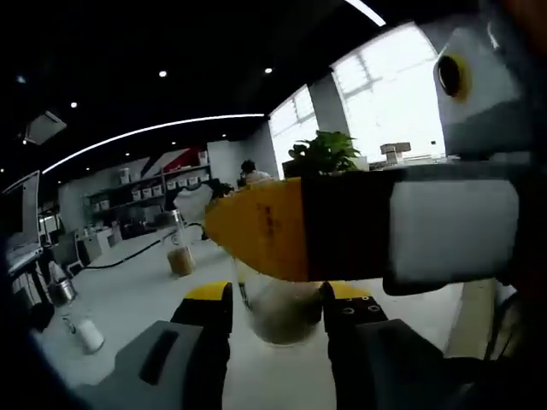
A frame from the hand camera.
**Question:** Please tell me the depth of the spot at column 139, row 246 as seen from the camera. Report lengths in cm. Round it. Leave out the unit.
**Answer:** 58

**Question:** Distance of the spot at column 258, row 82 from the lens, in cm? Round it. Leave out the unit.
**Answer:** 278

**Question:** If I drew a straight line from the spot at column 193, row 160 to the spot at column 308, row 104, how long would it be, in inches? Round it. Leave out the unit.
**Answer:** 139

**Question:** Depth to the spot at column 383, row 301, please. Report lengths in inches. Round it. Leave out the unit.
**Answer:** 5

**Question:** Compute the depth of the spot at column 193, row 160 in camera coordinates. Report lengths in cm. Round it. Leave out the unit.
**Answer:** 466

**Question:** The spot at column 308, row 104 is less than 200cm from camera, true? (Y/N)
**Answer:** N

